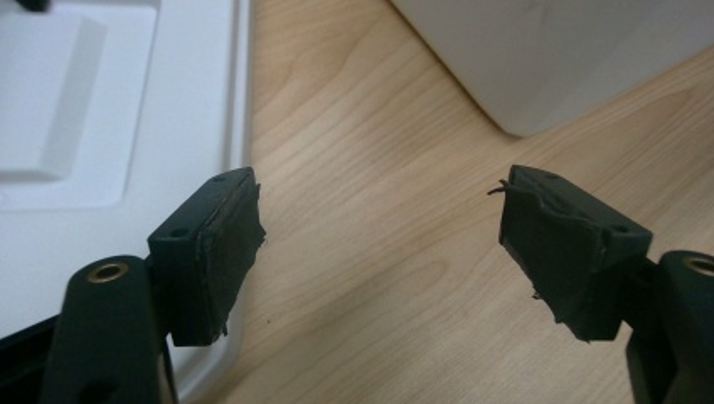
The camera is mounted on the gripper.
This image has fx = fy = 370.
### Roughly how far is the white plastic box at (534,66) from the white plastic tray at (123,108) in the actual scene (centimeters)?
17.0

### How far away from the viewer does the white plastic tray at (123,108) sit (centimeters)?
15.1

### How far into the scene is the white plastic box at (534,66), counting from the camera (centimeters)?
14.6

